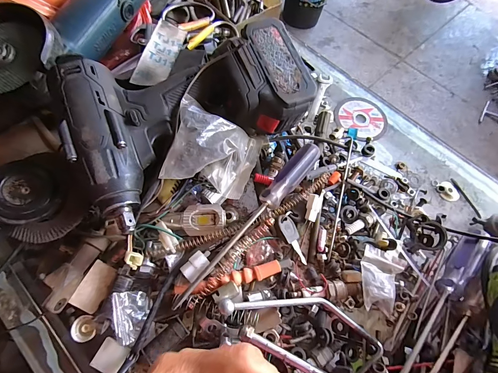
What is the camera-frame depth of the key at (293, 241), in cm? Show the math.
Edges: (281, 216), (306, 264)
Actual size across the line of sight ≈ 6.2 cm
Size in the image = √((306 - 281)² + (264 - 216)²) = 54 px
Focal length ≈ 280 px
Depth = focal length × actual size / size in the image = 280 × 6.2 / 54 = 32.1 cm
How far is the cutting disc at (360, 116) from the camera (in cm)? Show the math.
Edges: (334, 118), (386, 118)
Actual size across the line of sight ≈ 7.6 cm
Size in the image = 386 - 334 = 52 px
Depth = focal length × actual size / size in the image = 280 × 7.6 / 52 = 40.9 cm
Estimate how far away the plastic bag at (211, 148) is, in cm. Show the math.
Edges: (174, 136), (251, 172)
Actual size across the line of sight ≈ 9.5 cm
Size in the image = √((251 - 174)² + (172 - 136)²) = 85 px
Depth = focal length × actual size / size in the image = 280 × 9.5 / 85 = 31.3 cm
